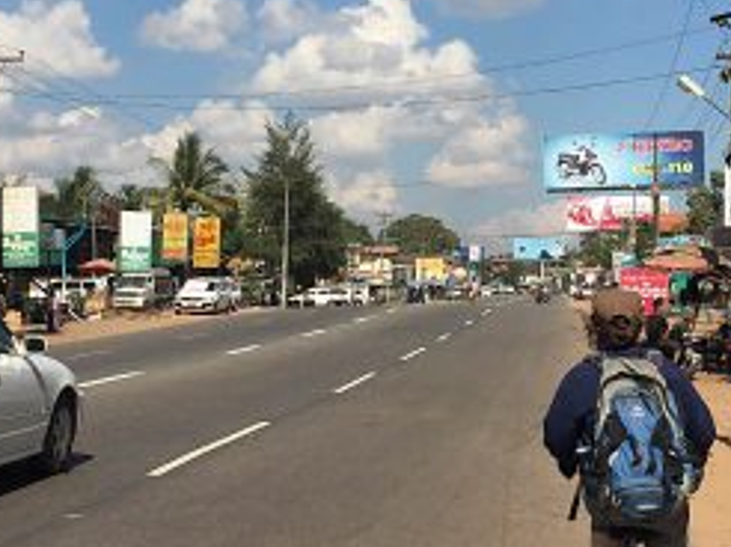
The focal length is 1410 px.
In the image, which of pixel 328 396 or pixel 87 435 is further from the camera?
pixel 328 396

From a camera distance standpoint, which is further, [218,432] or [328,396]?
[328,396]

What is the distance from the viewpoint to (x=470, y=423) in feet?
56.2

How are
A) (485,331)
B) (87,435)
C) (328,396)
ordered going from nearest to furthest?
(87,435), (328,396), (485,331)

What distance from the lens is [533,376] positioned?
25.3 metres

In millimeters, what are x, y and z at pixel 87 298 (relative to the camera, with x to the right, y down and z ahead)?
(-13767, 1241, 70502)

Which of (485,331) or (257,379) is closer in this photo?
(257,379)

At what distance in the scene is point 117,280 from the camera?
71.1 metres

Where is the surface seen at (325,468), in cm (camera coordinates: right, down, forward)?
(-36, 175, 1275)

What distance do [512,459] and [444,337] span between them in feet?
86.7

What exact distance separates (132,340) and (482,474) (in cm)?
2799

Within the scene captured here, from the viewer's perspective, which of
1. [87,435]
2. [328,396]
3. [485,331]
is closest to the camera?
[87,435]

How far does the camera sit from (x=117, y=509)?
33.5 feet

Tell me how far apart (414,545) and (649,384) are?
14.3 feet

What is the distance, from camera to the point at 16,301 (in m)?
57.7

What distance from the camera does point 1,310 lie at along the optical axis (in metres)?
52.6

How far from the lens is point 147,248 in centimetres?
7134

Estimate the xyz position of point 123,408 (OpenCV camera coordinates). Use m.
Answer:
(-2.98, 1.67, 17.55)

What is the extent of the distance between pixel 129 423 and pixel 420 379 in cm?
901

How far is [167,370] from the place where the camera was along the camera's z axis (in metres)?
24.7

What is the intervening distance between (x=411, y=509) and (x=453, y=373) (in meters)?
15.1

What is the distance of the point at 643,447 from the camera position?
5.15 metres

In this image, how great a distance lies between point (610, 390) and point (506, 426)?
38.4ft
